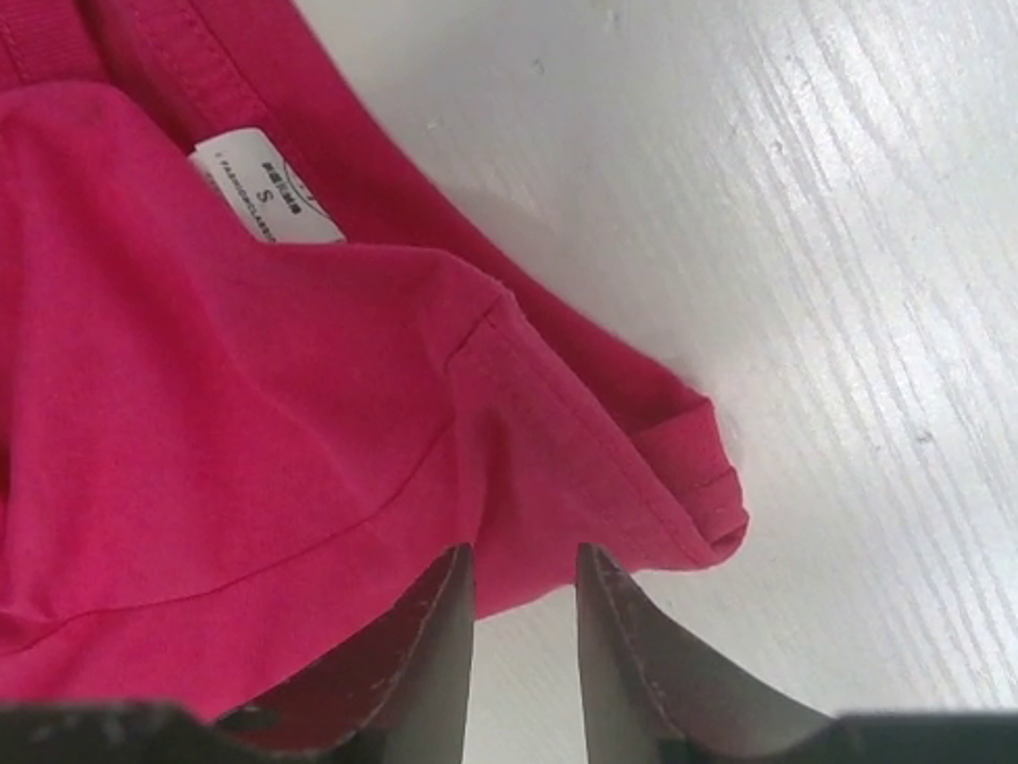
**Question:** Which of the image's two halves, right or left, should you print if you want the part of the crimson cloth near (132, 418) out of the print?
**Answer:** right

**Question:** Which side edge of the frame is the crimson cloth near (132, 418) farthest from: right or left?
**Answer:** right

